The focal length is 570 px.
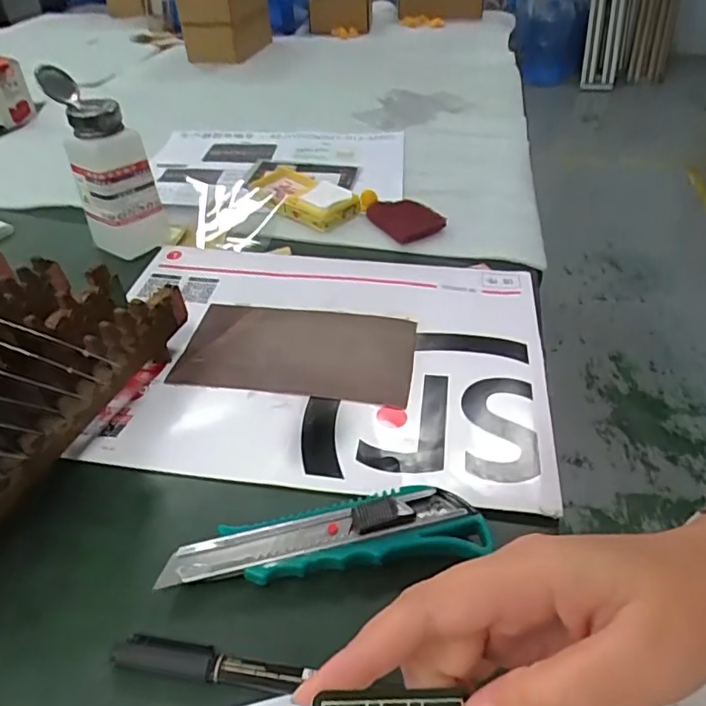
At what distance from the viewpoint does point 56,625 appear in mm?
269

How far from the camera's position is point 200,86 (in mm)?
832

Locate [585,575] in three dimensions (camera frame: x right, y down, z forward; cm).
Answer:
(7.3, 7.0, 18.1)

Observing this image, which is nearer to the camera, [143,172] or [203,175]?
[143,172]

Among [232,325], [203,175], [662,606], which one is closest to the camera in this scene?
[662,606]

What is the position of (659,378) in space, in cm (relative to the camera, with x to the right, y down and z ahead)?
(77.8, 6.5, 145.2)

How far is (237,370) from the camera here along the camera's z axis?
1.269ft

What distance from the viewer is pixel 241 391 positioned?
37.4 cm

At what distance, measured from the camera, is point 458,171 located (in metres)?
0.640

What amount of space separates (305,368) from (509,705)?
24.9 cm

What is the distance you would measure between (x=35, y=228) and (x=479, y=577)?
538mm

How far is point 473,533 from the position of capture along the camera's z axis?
281 millimetres

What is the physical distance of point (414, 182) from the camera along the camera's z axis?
23.43 inches

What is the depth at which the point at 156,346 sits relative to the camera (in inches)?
15.54

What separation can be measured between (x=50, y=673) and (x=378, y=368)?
24.4 centimetres

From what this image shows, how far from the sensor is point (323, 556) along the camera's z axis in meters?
0.277

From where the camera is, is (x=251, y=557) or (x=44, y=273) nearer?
(x=251, y=557)

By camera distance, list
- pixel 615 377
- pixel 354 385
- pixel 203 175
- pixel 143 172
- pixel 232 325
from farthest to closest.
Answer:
pixel 615 377 → pixel 203 175 → pixel 143 172 → pixel 232 325 → pixel 354 385

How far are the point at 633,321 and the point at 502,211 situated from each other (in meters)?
1.235

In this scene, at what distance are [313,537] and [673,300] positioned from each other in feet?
5.798

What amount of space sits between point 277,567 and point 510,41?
4.233 feet

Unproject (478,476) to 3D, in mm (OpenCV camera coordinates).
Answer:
(70, 70, 322)

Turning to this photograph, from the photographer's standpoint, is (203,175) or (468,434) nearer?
(468,434)
